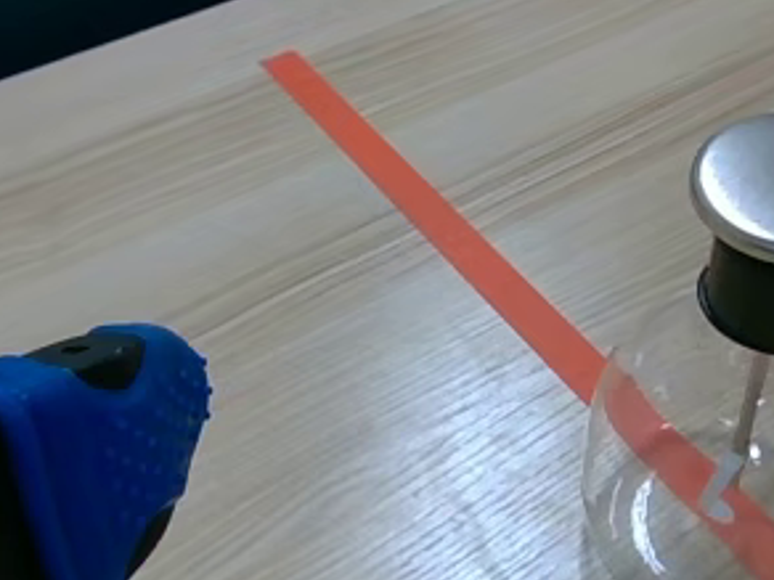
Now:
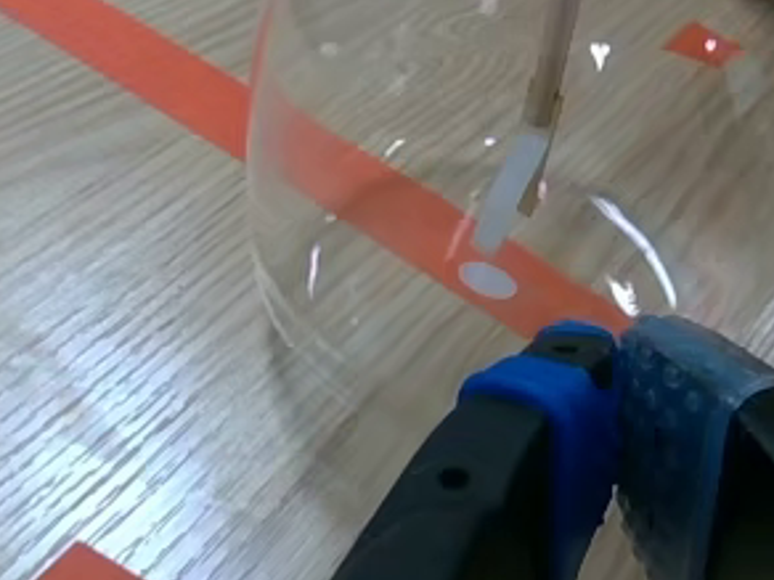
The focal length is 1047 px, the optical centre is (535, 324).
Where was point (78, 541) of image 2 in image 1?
out of view
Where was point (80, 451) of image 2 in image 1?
[481, 572]
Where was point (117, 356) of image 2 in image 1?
[506, 522]
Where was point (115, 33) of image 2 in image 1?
[537, 311]
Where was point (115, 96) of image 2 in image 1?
[530, 356]
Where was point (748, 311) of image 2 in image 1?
out of view
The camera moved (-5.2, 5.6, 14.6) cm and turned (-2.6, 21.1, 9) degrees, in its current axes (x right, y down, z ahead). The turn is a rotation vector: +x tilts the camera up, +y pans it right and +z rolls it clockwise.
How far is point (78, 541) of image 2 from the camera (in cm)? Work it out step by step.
Same point in image 1: out of view, so can't triangulate
Estimated depth ≈ 16.1 cm
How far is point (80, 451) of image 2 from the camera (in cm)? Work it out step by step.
Same point in image 1: (481, 572)
Lens distortion: small
Without the rotation = (481, 572) rotated by (2.6, -21.1, -9) degrees = (113, 579)
Disparity in y = 579 - 451 = 128 px
Pixels from centre = 579 - 324 = 255 px
Depth = (focal length * move down - pixels from centre * move ahead) / disparity = (1047 * 5.6 - 255 * 14.6) / 128 = (5863.2 - 3723) / 128 = 2140.2 / 128 = 16.7 cm
